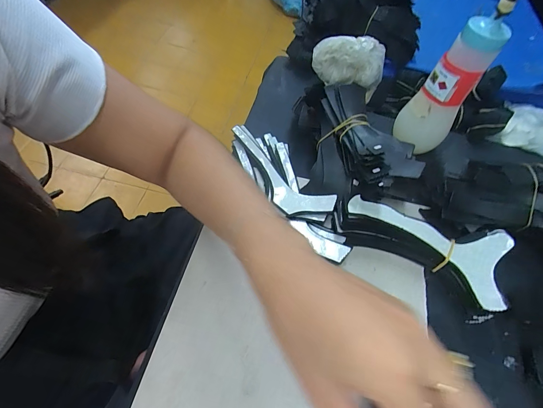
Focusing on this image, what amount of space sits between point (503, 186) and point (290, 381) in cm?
32.8

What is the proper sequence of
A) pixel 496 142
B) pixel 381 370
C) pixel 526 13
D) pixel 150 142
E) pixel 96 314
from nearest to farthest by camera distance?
pixel 381 370
pixel 150 142
pixel 96 314
pixel 496 142
pixel 526 13

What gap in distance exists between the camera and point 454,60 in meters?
0.35

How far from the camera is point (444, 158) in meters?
0.44

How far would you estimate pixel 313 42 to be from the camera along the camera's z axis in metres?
0.52

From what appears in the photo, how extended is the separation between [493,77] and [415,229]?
0.34 meters

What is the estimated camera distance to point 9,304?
8.30 inches

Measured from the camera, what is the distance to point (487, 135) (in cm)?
47.8

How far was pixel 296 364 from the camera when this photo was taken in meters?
0.16

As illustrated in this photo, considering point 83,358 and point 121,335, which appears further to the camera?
point 121,335

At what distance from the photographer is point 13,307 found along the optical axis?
0.21 meters

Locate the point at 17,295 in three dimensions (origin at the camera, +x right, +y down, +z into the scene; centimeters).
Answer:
(-18.3, 6.6, 21.4)

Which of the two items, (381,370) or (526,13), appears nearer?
(381,370)

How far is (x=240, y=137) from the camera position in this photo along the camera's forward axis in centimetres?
42.7

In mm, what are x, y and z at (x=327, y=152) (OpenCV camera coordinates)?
(73, -67, 389)

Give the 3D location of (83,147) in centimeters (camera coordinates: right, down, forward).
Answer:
(-16.2, -4.8, 25.6)

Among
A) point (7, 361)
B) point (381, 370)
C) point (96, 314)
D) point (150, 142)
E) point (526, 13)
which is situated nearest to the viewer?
point (381, 370)

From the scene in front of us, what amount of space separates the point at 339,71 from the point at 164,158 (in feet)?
1.08

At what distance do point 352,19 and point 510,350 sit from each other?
1.689 feet

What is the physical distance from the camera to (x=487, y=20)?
31.3cm

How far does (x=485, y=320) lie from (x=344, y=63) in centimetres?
38.9

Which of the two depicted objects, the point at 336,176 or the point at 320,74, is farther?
the point at 320,74

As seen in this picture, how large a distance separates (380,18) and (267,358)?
530 mm
